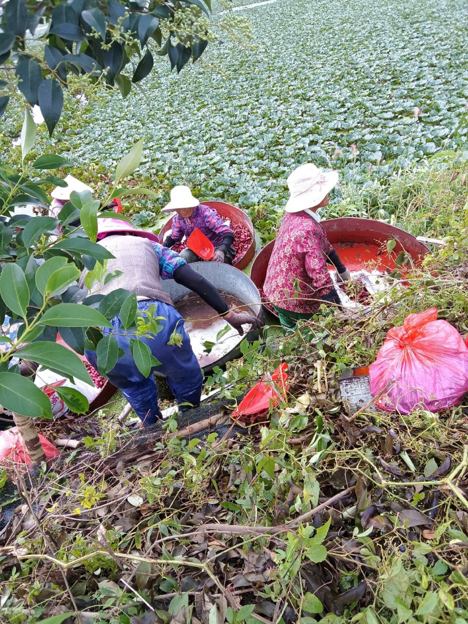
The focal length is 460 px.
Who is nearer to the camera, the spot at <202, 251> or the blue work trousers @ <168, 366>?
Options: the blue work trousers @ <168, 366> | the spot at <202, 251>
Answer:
the blue work trousers @ <168, 366>
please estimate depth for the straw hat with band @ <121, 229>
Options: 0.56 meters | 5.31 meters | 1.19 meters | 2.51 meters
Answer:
2.51 meters
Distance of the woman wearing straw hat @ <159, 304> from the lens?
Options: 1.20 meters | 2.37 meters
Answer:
2.37 meters
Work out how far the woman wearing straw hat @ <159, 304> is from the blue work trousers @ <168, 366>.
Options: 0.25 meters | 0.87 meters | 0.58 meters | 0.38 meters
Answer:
0.38 meters
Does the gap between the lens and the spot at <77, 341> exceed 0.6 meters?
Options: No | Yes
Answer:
Yes
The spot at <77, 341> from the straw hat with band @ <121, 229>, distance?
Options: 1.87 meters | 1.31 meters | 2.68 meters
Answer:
1.31 meters
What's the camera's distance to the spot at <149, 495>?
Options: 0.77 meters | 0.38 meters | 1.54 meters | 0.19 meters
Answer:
1.54 meters
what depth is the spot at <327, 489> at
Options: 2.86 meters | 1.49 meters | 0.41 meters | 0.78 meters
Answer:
1.49 meters
